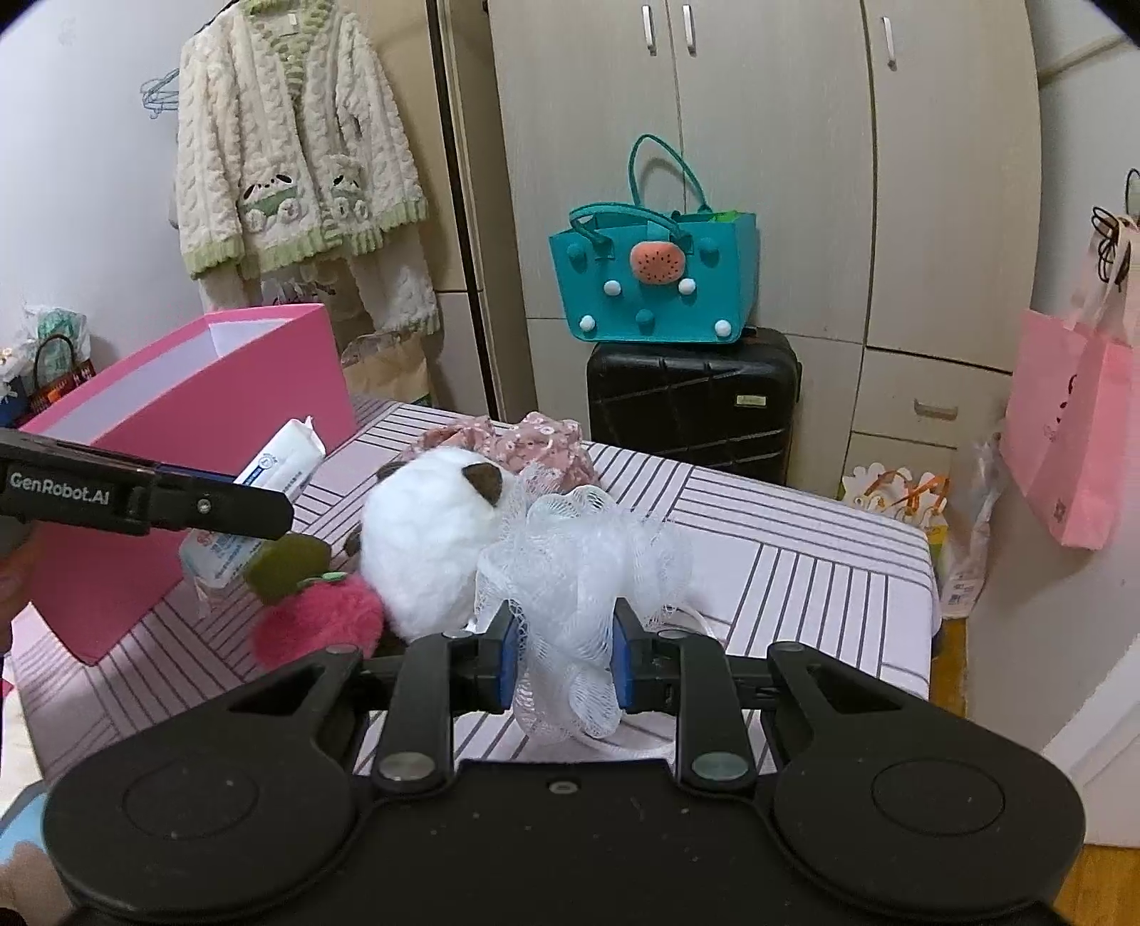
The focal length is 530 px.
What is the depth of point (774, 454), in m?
0.836
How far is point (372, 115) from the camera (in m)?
0.887
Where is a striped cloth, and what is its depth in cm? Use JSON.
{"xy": [785, 564], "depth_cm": 25.2}
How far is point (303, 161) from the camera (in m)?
0.828
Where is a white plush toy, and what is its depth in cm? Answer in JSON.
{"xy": [433, 516], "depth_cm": 20.4}
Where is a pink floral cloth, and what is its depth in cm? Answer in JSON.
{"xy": [548, 441], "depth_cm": 25.7}
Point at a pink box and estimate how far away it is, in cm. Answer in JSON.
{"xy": [204, 397], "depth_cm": 27.2}
